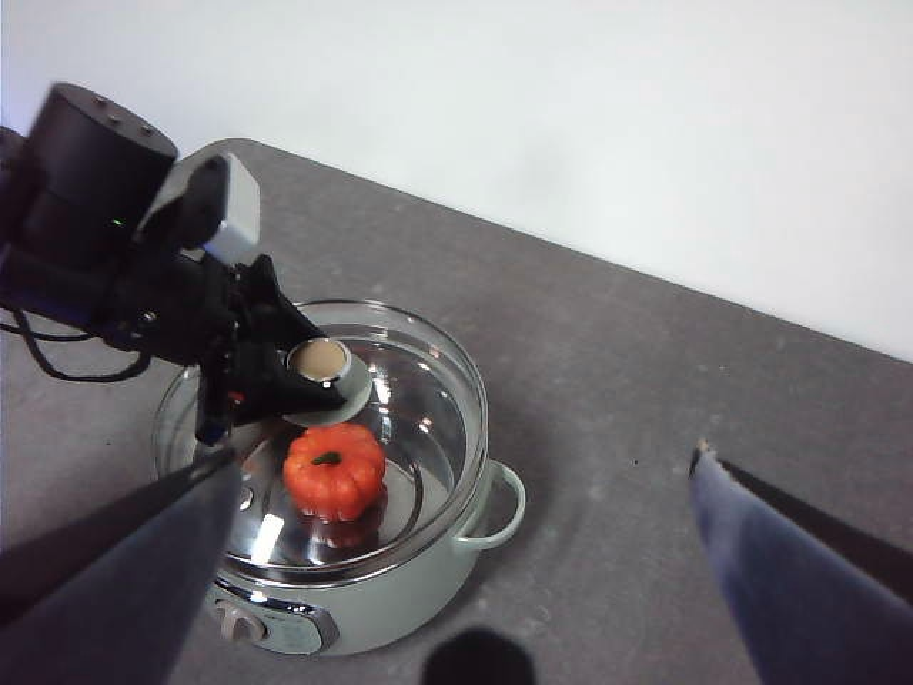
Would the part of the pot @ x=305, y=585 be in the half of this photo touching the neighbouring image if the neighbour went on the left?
yes
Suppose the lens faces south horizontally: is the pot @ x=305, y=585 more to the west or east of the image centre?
east
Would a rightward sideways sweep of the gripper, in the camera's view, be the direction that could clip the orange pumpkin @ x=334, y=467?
no
